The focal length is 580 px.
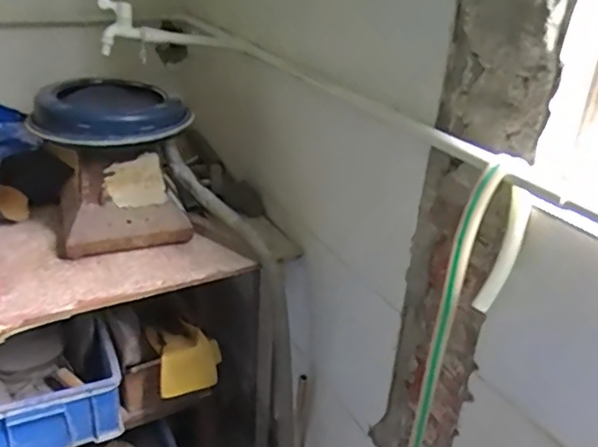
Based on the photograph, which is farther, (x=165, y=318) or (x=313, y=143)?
(x=165, y=318)

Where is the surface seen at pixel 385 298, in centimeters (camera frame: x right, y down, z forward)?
(16.8, 14.5, 112.8)

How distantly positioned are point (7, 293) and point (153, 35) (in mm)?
546

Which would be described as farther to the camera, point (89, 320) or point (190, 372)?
point (89, 320)

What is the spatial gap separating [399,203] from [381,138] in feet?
0.394

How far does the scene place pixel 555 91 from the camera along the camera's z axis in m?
0.619

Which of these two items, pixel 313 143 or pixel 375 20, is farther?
pixel 375 20

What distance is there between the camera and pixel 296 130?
1242 mm

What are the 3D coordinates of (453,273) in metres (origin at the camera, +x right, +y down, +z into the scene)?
(0.184, 0.060, 0.692)

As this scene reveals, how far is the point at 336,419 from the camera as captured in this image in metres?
1.240

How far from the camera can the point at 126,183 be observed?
111.0 cm

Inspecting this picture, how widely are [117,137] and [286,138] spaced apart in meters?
0.388

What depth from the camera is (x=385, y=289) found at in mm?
1118

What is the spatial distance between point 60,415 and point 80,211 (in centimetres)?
46.0

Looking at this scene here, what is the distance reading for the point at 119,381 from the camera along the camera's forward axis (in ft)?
4.117

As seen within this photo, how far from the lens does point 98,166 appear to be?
107.1 cm

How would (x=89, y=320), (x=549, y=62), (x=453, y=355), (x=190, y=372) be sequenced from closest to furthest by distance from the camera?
(x=549, y=62) < (x=453, y=355) < (x=190, y=372) < (x=89, y=320)

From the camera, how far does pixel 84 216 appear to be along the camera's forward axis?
1.087m

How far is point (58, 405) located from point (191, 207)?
1.633ft

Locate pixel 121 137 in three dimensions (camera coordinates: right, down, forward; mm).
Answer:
(-311, -151, 1015)

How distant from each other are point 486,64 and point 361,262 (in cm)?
50.9

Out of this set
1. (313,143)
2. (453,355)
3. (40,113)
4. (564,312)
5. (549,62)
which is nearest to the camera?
(549,62)

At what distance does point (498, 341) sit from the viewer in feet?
2.506
